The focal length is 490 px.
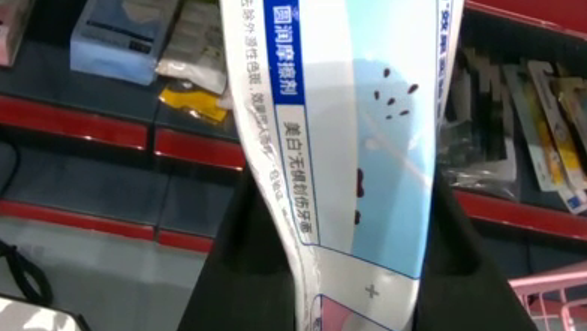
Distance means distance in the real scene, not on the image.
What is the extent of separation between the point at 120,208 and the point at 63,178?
5.44 inches

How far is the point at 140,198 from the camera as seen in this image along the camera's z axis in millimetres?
1083

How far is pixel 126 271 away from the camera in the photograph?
112.8 centimetres

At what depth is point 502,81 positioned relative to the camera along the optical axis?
33.13 inches

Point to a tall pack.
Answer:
[346, 69]

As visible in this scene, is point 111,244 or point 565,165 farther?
point 111,244

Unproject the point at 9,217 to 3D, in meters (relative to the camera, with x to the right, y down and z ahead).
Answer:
(-0.639, 0.117, 1.104)

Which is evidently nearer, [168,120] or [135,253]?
[168,120]

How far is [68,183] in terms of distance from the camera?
1062 mm

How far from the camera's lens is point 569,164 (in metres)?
0.808

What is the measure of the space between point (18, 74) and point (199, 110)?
0.264 metres

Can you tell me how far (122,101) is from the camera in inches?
28.48

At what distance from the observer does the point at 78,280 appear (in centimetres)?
110.4

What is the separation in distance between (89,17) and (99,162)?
453mm

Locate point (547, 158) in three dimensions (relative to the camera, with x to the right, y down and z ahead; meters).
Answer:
(0.410, -0.012, 0.809)

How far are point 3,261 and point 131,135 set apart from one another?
1.860 ft

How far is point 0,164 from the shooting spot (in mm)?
1042
